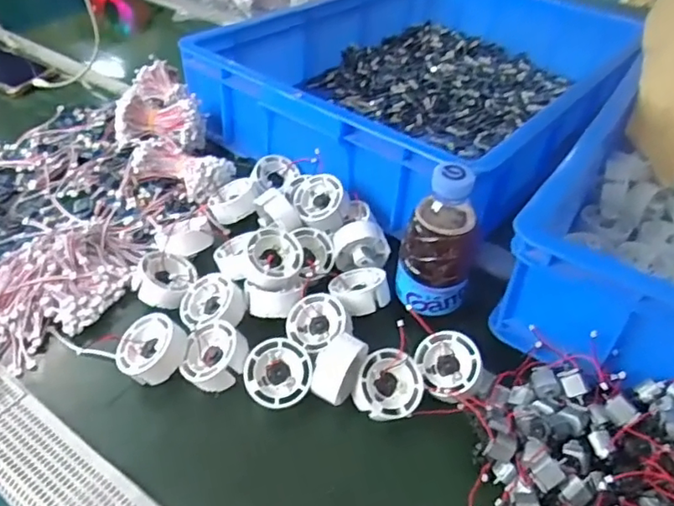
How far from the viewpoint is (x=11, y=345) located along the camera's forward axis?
506 millimetres

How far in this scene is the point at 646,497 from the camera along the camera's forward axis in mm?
404

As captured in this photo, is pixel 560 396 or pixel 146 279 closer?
pixel 560 396

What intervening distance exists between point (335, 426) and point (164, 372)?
0.484ft

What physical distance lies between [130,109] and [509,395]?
52.0cm

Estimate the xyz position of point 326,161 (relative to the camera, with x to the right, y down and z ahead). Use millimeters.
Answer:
(-11, -99, 620)

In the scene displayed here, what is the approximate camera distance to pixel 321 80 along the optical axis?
2.925 ft

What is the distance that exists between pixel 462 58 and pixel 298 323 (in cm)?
60.3

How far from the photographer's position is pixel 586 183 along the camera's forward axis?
631mm

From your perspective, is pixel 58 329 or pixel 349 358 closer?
pixel 349 358

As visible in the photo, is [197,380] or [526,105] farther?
[526,105]

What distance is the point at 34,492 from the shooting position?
418 mm

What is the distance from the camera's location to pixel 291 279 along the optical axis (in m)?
0.533

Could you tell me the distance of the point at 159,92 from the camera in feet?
2.567

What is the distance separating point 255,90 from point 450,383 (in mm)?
376

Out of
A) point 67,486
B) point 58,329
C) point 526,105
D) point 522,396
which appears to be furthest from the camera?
point 526,105

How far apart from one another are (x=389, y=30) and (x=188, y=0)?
0.428 m

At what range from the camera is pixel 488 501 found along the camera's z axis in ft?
1.425

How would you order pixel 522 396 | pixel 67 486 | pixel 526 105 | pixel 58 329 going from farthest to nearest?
pixel 526 105, pixel 58 329, pixel 522 396, pixel 67 486

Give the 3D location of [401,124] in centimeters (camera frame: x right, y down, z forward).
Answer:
(9.1, -18.1, 80.6)

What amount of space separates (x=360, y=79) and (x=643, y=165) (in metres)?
0.423

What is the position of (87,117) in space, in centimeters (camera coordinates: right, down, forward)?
(-33.1, -17.9, 75.4)

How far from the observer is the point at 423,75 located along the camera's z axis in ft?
2.890
